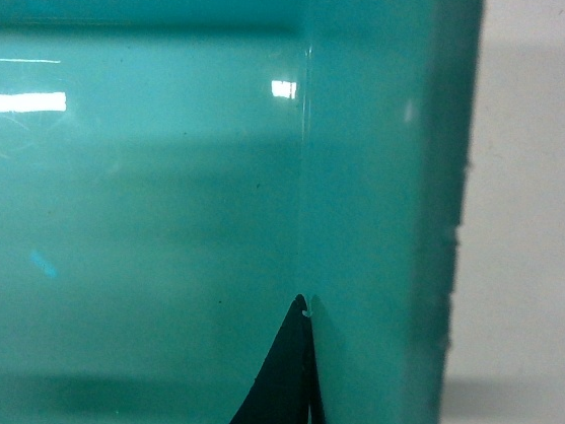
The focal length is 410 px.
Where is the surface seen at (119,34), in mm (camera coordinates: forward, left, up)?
(129, 52, 57)

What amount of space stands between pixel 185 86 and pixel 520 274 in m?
0.13

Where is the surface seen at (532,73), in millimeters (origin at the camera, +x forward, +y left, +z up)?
(132, -80, 44)

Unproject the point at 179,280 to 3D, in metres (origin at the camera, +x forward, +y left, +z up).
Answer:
(0.139, 0.036, -0.024)

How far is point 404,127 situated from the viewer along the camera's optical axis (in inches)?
3.11

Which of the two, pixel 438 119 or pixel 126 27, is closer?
pixel 438 119

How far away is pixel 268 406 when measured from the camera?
2.58 inches

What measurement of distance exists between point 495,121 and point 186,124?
101mm

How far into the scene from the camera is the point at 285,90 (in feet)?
0.43

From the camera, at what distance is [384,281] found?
0.07 meters

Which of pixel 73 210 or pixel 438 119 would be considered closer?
pixel 438 119

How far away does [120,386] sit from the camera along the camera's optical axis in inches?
5.71

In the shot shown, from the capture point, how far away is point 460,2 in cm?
7.7

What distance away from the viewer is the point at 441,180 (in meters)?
0.10

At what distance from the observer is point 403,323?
6.0 cm

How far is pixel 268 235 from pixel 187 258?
0.095 ft

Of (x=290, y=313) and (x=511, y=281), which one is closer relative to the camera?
(x=290, y=313)

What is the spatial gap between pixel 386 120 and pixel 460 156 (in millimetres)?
58

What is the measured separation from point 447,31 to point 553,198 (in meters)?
0.09

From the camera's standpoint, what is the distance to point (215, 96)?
13.1cm
